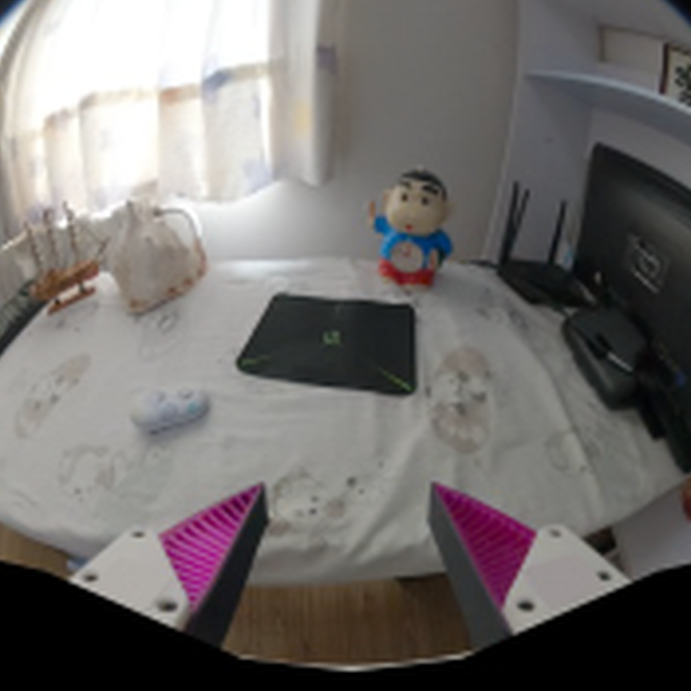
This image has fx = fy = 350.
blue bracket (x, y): not in frame
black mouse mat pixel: (x=337, y=341)
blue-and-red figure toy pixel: (x=416, y=227)
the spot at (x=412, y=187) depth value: 54 centimeters
